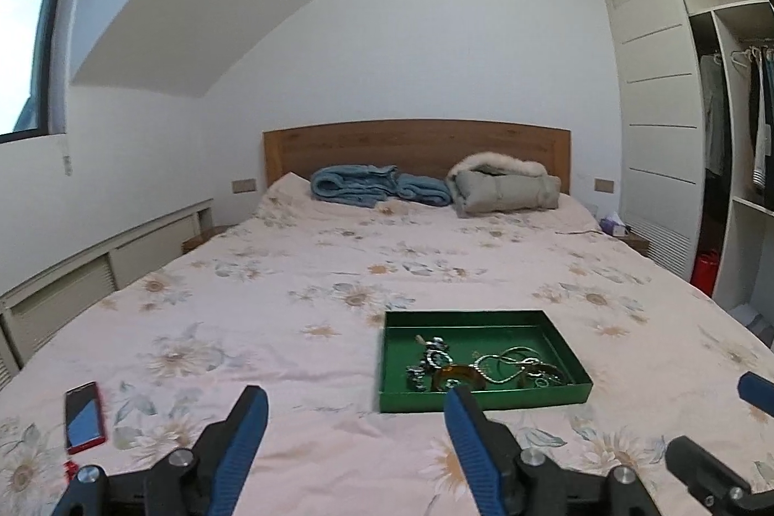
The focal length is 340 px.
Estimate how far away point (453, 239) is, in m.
1.149
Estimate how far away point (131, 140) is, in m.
1.284
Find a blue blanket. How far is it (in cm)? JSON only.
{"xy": [356, 185], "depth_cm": 158.3}
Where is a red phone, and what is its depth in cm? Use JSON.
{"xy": [83, 415], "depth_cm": 39.4}
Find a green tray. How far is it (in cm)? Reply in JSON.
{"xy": [486, 332], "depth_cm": 57.6}
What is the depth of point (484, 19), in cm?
141.6
